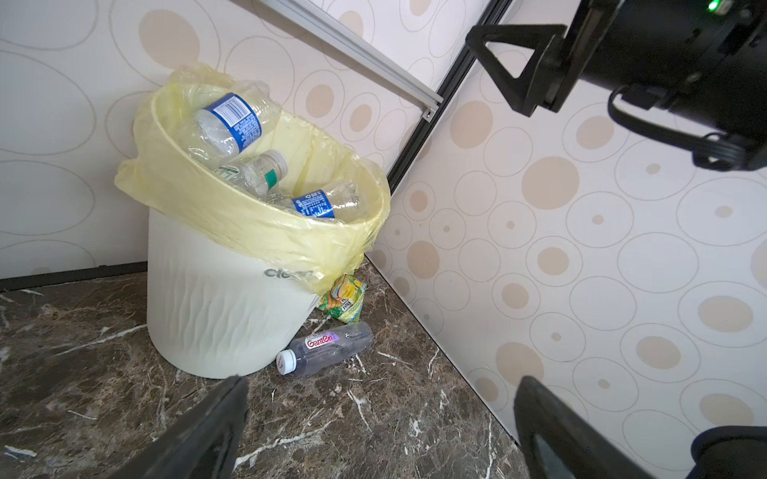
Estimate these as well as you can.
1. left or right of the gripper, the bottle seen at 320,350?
Left.
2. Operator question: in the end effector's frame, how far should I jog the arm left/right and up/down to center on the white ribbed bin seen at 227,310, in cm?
It's 16.4 centimetres to the left and 10.8 centimetres down.
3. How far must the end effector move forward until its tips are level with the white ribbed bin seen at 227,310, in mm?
169 millimetres from the fingertips.
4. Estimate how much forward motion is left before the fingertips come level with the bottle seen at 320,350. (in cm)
About 25.7 centimetres along the axis.
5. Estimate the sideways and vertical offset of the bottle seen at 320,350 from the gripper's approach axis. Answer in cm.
The in-plane displacement from the gripper axis to the bottle seen at 320,350 amounts to 9.4 centimetres to the left and 26.1 centimetres down.
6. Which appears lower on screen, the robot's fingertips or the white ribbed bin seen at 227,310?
The robot's fingertips are lower in the image.
